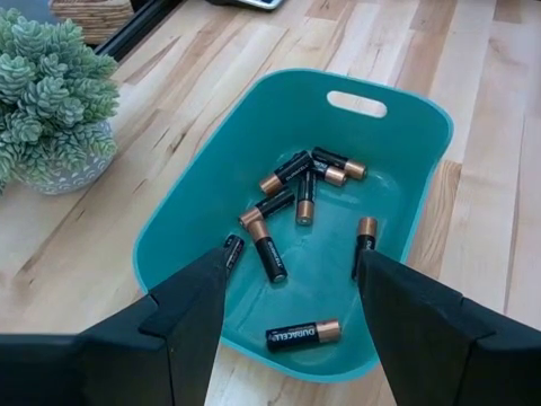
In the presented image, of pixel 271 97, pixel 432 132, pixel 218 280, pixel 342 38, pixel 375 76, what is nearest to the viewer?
pixel 218 280

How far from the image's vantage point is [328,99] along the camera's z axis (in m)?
0.294

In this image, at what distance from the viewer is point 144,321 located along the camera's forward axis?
6.3 centimetres

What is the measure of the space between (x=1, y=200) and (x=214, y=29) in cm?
31.8

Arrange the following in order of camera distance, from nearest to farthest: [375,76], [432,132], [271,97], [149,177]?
[432,132] → [271,97] → [149,177] → [375,76]

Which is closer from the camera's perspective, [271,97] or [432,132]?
[432,132]

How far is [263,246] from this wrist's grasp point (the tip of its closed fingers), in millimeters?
164

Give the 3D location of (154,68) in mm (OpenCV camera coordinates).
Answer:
(-139, -161, 434)

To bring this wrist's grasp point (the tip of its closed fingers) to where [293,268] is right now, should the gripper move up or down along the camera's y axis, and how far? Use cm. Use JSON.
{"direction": "down", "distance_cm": 2.9}

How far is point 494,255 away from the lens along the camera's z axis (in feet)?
0.896

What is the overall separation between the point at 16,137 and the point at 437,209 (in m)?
0.315

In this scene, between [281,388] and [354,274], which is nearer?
[281,388]

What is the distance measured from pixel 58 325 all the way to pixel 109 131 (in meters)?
0.165

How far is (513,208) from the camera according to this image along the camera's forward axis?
11.59 inches

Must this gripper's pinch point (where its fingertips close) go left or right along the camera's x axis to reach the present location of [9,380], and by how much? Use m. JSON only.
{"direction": "left", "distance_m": 0.032}

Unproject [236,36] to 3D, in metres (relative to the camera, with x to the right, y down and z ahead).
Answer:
(-0.044, -0.209, 0.460)

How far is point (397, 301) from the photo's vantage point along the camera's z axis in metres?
0.082

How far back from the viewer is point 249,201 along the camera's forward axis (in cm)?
30.8

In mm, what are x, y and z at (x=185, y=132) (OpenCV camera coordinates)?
(-87, -71, 370)

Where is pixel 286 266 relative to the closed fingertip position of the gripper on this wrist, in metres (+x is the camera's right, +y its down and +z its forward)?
(0.005, 0.028, 0.166)

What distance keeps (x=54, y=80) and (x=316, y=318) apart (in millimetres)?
239

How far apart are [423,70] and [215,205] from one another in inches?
11.08

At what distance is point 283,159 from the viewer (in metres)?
0.328

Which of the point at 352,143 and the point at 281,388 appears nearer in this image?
the point at 281,388

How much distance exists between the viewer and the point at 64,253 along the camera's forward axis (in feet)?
0.979

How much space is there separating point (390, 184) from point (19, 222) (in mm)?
327

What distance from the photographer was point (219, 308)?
3.70 inches
